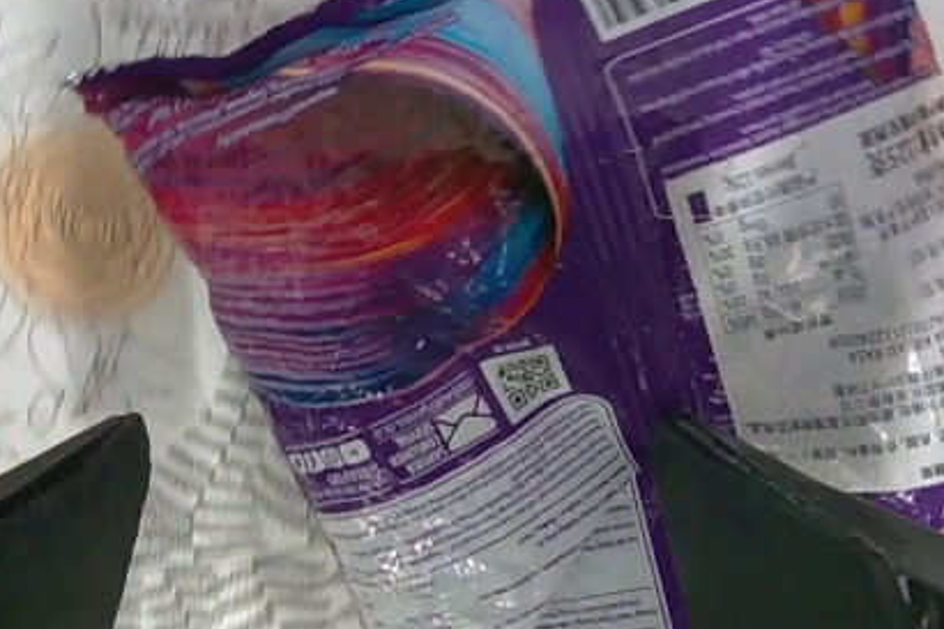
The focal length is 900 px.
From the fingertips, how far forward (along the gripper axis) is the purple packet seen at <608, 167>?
Looks like 2 cm.
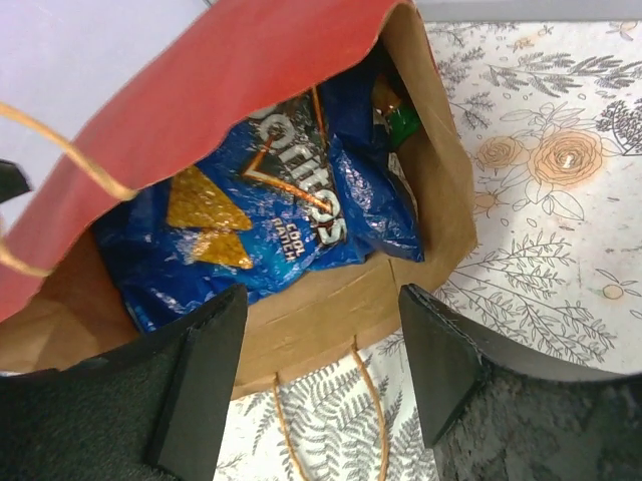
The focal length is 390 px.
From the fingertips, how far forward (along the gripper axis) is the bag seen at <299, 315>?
Looks like 7 cm.
